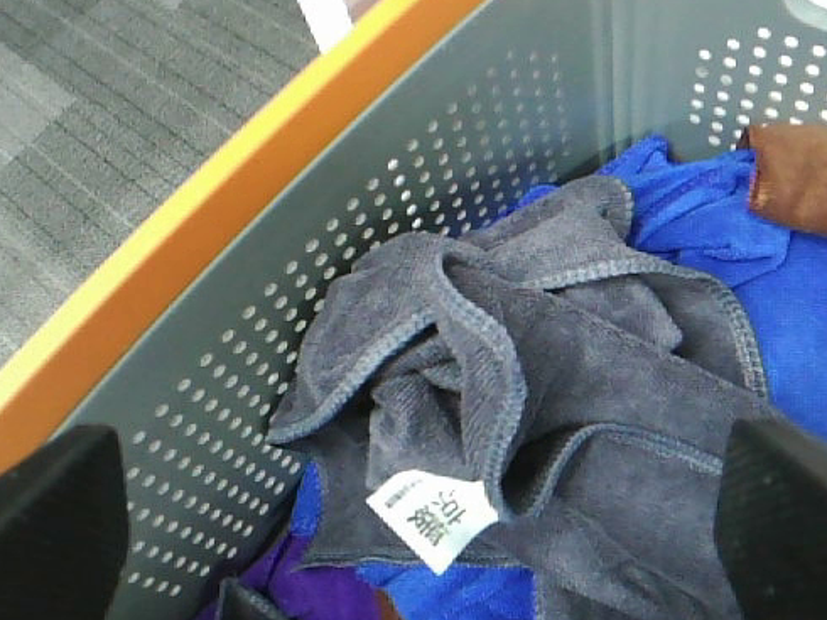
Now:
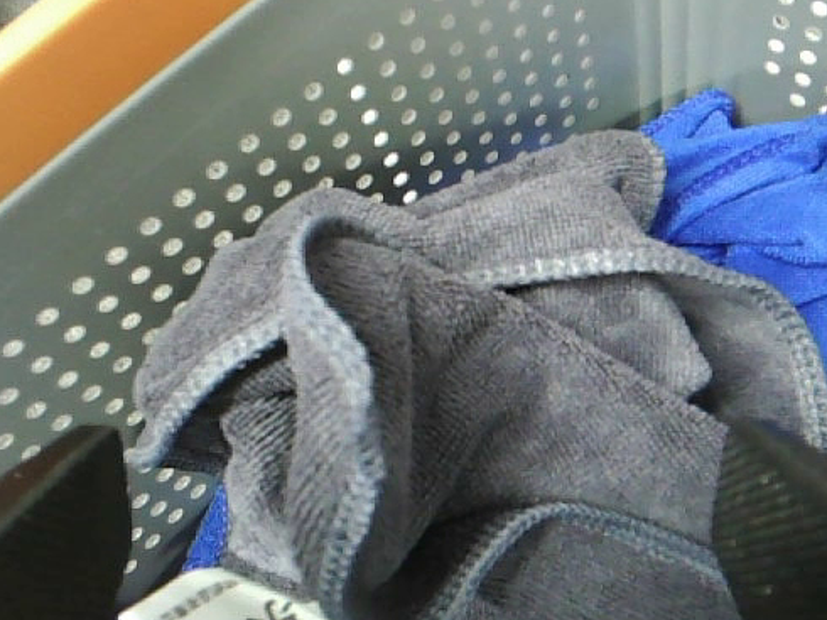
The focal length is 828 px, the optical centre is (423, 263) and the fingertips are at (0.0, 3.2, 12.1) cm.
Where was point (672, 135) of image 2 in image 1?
[627, 171]
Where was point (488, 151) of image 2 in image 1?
[497, 192]
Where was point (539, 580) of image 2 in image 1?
[587, 477]
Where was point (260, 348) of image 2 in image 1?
[405, 341]
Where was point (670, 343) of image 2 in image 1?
[655, 318]
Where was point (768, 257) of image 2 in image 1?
[707, 257]
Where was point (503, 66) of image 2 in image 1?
[509, 132]
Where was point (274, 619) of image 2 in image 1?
[444, 502]
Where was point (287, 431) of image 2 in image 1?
[418, 395]
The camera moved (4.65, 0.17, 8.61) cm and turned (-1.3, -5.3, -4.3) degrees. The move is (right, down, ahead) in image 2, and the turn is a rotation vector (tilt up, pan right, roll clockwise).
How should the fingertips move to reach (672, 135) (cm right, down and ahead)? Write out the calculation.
Match in image 1: (627, 171)
Lens distortion: small
With the camera's turn undone = (627, 171) rotated by (1.3, 5.3, 4.3) degrees = (718, 168)
Disparity in x = 718 - 672 = 46 px
Pixels from centre = 718 - 423 = 295 px
Depth = (focal length * move right - pixels from centre * move ahead) / disparity = (828 * 4.65 - 295 * 8.61) / 46 = (3850.2 - 2539.95) / 46 = 1310.25 / 46 = 28.5 cm
Right of the camera = (x - centre x) * depth / focal length = (672 - 423) * 28.5 / 828 = 8.6 cm
Down from the camera = (y - centre y) * depth / focal length = (135 - 263) * 28.5 / 828 = -4.4 cm
From the fingertips = (right, down, depth) - fingertips = (8.6, -4.4, 28.5) - (0.0, 3.2, 12.1) = (8.6, -7.6, 16.4) cm
Would closing now pinch that exact spot? no
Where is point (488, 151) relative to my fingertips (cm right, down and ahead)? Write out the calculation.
Match in image 1: (497, 192)
Lens distortion: small
With the camera's turn undone = (497, 192) rotated by (1.3, 5.3, 4.3) degrees = (581, 181)
Disparity in x = 581 - 488 = 93 px
Pixels from centre = 581 - 423 = 158 px
Depth = (focal length * move right - pixels from centre * move ahead) / disparity = (828 * 4.65 - 158 * 8.61) / 93 = (3850.2 - 1360.38) / 93 = 2489.82 / 93 = 26.8 cm
Right of the camera = (x - centre x) * depth / focal length = (488 - 423) * 26.8 / 828 = 2.1 cm
Down from the camera = (y - centre y) * depth / focal length = (151 - 263) * 26.8 / 828 = -3.6 cm
From the fingertips = (right, down, depth) - fingertips = (2.1, -3.6, 26.8) - (0.0, 3.2, 12.1) = (2.1, -6.8, 14.7) cm
Would closing now pinch that exact spot? no
